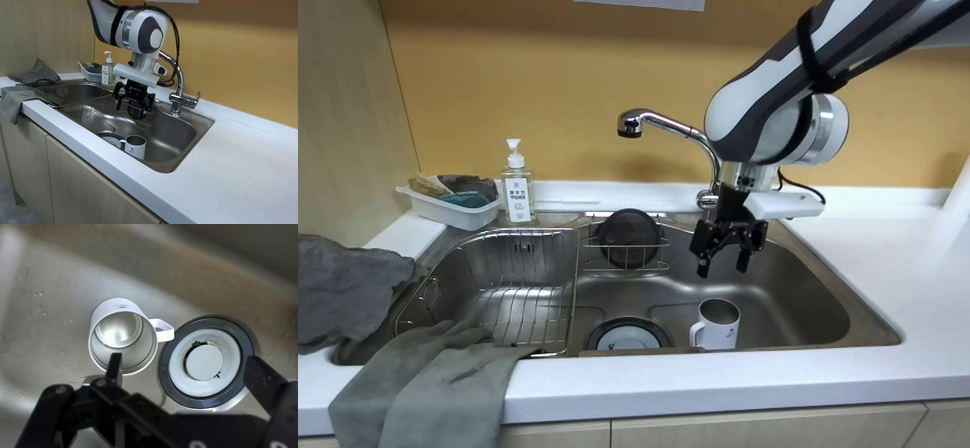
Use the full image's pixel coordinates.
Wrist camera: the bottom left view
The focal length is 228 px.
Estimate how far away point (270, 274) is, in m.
0.372
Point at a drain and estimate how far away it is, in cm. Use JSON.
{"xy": [204, 362], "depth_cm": 44.1}
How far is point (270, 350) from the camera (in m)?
0.425
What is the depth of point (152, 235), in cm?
33.1
